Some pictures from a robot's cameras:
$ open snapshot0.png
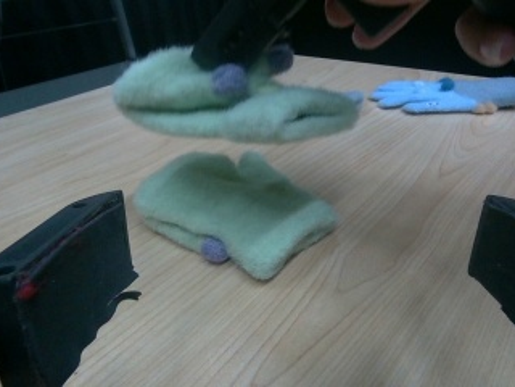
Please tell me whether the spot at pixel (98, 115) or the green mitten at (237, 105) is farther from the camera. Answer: Ranking the spot at pixel (98, 115) and the green mitten at (237, 105) by depth, the farther comes out as the spot at pixel (98, 115).
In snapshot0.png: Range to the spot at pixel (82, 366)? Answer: The spot at pixel (82, 366) lies at roughly 14.4 cm from the camera.
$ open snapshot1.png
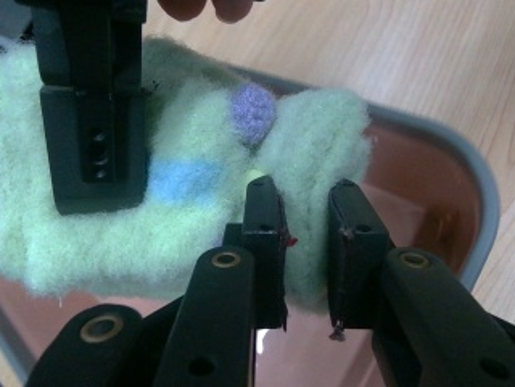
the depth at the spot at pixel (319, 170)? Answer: The estimated depth of the spot at pixel (319, 170) from the camera is 9.6 cm.
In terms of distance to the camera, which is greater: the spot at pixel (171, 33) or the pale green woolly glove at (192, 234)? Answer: Out of the spot at pixel (171, 33) and the pale green woolly glove at (192, 234), the one further from the camera is the spot at pixel (171, 33).
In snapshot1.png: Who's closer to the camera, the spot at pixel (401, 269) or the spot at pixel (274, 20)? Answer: In the comparison between the spot at pixel (401, 269) and the spot at pixel (274, 20), the closer to the camera is the spot at pixel (401, 269).
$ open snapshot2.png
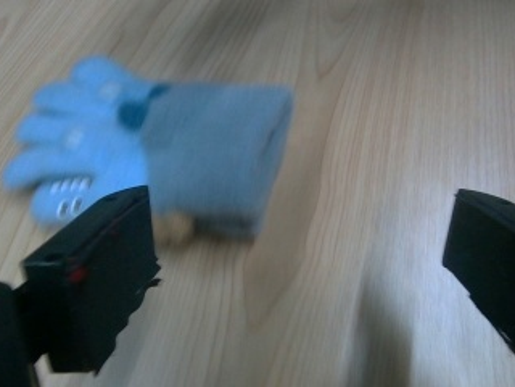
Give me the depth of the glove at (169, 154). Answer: From the viewpoint of this photo, the glove at (169, 154) is 14.2 cm away.
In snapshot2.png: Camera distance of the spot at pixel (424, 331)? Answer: The spot at pixel (424, 331) has a depth from the camera of 11.8 cm.
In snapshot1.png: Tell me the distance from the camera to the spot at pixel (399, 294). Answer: From the look of it, the spot at pixel (399, 294) is 6.4 cm from the camera.
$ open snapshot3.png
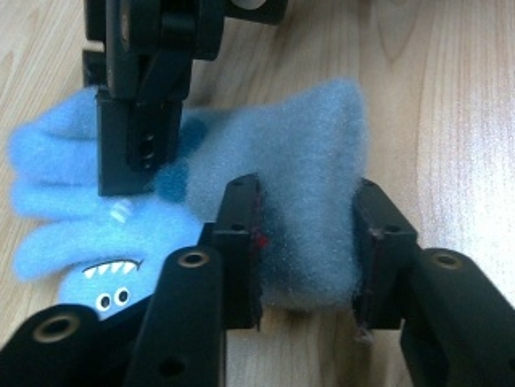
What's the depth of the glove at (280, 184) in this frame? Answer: The camera is separated from the glove at (280, 184) by 8.9 cm.
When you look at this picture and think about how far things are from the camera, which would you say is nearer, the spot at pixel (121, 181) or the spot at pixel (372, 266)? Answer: Looking at the spot at pixel (121, 181) and the spot at pixel (372, 266), what sits nearer the lens is the spot at pixel (372, 266).
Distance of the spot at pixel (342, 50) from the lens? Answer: The distance between the lens and the spot at pixel (342, 50) is 14.2 cm.
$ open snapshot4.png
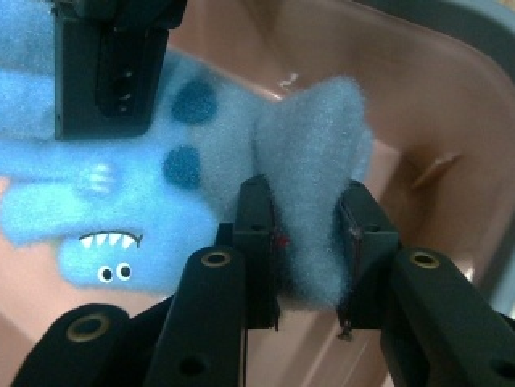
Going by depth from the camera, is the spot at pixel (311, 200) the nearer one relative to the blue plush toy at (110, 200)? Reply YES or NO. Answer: YES
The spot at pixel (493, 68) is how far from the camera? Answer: The camera depth at the spot at pixel (493, 68) is 8.9 cm.
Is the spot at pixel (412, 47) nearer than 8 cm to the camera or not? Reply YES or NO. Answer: NO
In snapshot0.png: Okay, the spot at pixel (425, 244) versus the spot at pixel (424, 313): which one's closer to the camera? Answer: Between the spot at pixel (425, 244) and the spot at pixel (424, 313), the one more in the foreground is the spot at pixel (424, 313).
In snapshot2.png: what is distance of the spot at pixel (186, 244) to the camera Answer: The estimated depth of the spot at pixel (186, 244) from the camera is 14.5 cm.
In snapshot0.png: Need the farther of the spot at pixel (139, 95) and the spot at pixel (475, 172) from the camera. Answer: As for the spot at pixel (139, 95) and the spot at pixel (475, 172), the farther away is the spot at pixel (475, 172).
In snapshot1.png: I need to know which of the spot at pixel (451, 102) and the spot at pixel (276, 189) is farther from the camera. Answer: Out of the spot at pixel (451, 102) and the spot at pixel (276, 189), the one further from the camera is the spot at pixel (451, 102).
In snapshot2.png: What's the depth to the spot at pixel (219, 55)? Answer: From the look of it, the spot at pixel (219, 55) is 19.7 cm from the camera.
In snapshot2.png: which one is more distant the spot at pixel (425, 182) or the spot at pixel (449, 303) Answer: Between the spot at pixel (425, 182) and the spot at pixel (449, 303), the object deeper in the scene is the spot at pixel (425, 182).
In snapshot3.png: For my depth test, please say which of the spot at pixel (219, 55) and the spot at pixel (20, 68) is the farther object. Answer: As for the spot at pixel (219, 55) and the spot at pixel (20, 68), the farther away is the spot at pixel (20, 68).
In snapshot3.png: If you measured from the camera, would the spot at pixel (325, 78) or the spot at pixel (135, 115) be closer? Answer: Of the spot at pixel (325, 78) and the spot at pixel (135, 115), the one in front from the camera's view is the spot at pixel (135, 115).
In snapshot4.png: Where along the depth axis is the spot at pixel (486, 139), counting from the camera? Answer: The image puts the spot at pixel (486, 139) at a depth of 10.3 cm.
